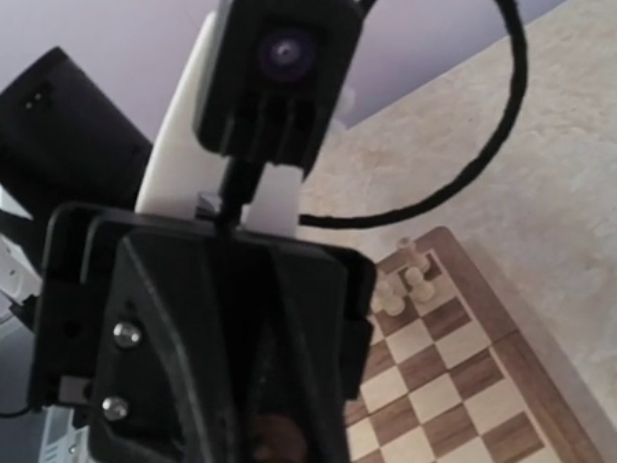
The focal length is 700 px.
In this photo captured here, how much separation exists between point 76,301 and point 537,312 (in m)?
0.378

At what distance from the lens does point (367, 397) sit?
0.483 m

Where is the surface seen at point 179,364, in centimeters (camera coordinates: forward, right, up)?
(14.6, -2.7, -2.8)

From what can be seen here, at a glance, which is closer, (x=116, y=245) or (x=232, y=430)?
(x=232, y=430)

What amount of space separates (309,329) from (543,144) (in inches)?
20.13

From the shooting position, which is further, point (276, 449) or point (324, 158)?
point (324, 158)

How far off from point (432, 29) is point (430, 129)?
0.549ft

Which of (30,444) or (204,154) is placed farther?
(30,444)

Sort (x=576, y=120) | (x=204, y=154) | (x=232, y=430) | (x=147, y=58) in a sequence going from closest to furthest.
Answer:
1. (x=232, y=430)
2. (x=204, y=154)
3. (x=576, y=120)
4. (x=147, y=58)

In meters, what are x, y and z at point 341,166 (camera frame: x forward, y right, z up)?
(0.780, 0.037, 0.072)

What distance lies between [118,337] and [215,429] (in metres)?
0.050

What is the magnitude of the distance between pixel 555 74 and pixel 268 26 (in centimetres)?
58.9

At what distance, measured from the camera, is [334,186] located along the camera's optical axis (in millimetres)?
759

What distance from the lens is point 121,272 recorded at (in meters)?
0.171

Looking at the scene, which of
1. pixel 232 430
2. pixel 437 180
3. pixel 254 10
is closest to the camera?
pixel 232 430

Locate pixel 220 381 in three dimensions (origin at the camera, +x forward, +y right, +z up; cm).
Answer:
(14.3, -1.8, -3.1)

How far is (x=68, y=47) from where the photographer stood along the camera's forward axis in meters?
0.769

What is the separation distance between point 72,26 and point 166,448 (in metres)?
0.703

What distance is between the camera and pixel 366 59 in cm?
83.8

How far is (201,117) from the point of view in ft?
0.596

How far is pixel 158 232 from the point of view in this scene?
0.590ft

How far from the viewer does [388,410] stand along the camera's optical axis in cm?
46.6

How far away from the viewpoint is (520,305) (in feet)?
1.655
